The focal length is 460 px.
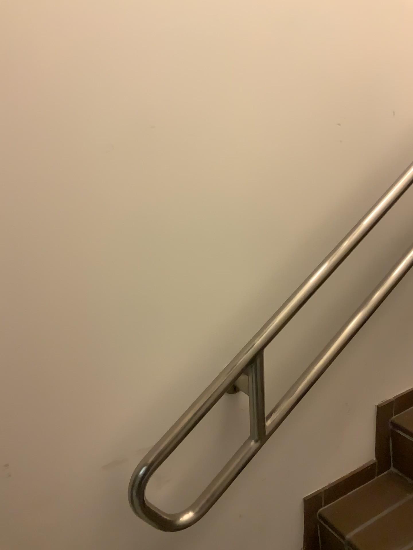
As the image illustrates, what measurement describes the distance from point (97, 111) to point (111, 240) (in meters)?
0.22

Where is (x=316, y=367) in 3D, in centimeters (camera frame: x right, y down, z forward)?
(25, 22, 102)

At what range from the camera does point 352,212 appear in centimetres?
112

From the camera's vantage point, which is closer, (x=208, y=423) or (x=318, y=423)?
(x=208, y=423)

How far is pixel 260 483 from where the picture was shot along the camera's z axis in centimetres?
114

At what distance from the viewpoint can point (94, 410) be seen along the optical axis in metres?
0.87

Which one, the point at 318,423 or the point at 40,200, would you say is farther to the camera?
the point at 318,423

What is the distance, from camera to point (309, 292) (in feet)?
3.57

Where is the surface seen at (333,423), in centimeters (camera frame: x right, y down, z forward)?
(34, 41, 123)

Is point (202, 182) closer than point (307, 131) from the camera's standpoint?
Yes

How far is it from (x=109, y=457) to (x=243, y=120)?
715 mm

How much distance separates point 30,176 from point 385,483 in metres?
1.25

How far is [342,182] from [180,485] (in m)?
0.78

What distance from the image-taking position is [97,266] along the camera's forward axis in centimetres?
81

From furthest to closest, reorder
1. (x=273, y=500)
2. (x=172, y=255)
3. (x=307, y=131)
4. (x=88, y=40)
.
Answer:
1. (x=273, y=500)
2. (x=307, y=131)
3. (x=172, y=255)
4. (x=88, y=40)

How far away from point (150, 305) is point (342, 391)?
0.63 metres

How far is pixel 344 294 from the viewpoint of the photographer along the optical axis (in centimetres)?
115

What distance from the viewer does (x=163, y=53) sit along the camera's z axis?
0.80m

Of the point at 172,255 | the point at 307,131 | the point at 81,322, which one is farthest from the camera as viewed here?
the point at 307,131

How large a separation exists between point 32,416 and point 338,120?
2.86 feet

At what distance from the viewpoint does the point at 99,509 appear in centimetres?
92

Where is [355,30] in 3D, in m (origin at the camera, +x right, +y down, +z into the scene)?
(0.32, -0.52, 1.00)

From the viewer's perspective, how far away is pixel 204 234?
0.92 metres
